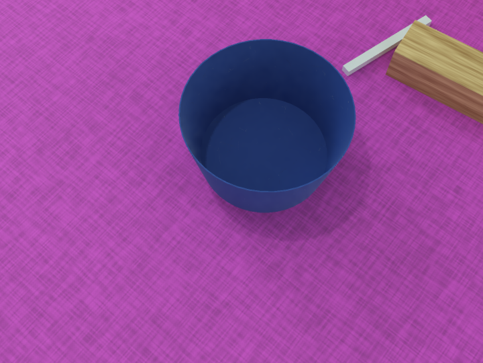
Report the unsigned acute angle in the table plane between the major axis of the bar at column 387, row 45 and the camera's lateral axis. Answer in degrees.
around 35 deg
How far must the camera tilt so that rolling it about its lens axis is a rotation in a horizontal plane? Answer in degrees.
around 24 deg
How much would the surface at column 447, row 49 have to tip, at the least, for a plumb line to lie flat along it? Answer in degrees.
around 90 deg
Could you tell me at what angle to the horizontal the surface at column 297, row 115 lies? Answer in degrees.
around 0 deg
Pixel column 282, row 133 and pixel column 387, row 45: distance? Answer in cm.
around 18.9cm
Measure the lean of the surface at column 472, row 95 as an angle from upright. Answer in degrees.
around 0 deg
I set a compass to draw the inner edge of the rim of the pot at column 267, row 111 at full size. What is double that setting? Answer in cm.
around 18.5cm
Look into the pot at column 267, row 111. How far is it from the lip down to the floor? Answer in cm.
around 9.5cm
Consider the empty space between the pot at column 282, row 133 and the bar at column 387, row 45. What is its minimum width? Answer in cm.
around 7.6cm
